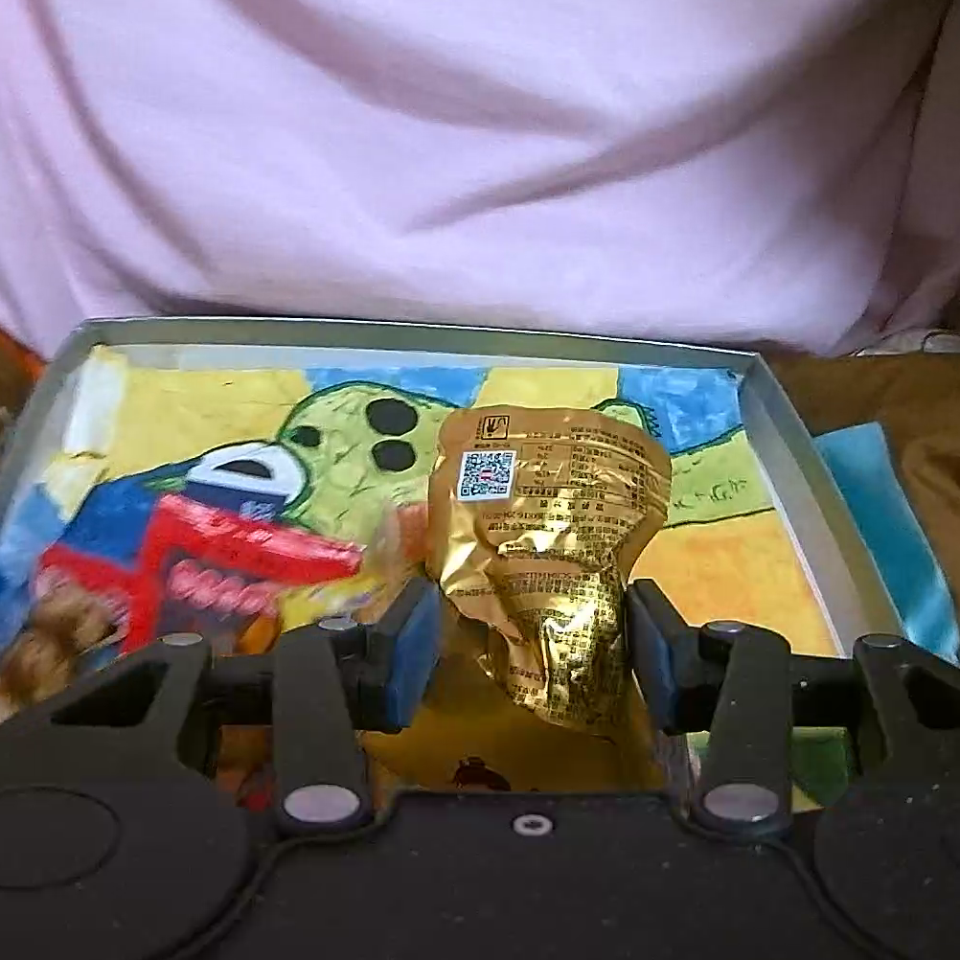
- gripper aperture needed for the crumpled gold foil pouch at 555,532? Answer in inches.
- 1.8 inches
- I want to know how far the red snack packet at 210,560 is from the crumpled gold foil pouch at 555,532. Answer in inches.
- 5.5 inches
- Judging from the image, how far is the shallow box at 804,493 from the pink sheet at 382,53? Answer in inches.
- 11.2 inches
- How far from the camera would you say the red snack packet at 210,560 is? Answer in inches.
- 9.0 inches
